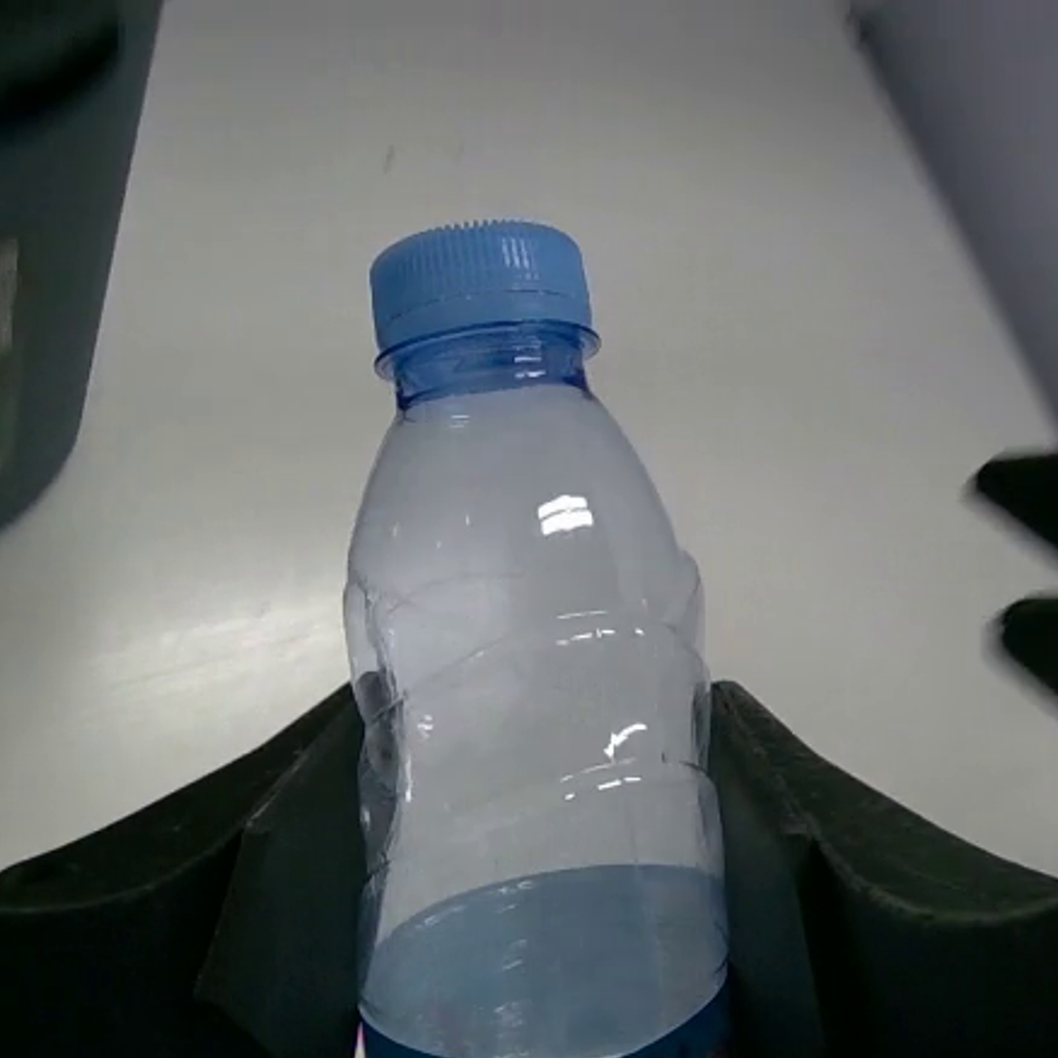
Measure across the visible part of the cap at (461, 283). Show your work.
True size ≈ 2.8 cm
Edge pixels: (374, 293), (583, 270)
Size in pixels = √((583 − 374)² + (293 − 270)²) = 210 px
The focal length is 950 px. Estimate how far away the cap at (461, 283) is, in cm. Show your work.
Depth = focal length × true size ÷ size in pixels = 950 × 2.8 ÷ 210 = 12.7 cm
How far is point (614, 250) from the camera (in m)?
0.569
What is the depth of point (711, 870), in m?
0.116
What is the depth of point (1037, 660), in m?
0.178
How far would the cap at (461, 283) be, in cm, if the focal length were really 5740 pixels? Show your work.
Depth = focal length × true size ÷ size in pixels = 5740 × 2.8 ÷ 210 = 76.5 cm
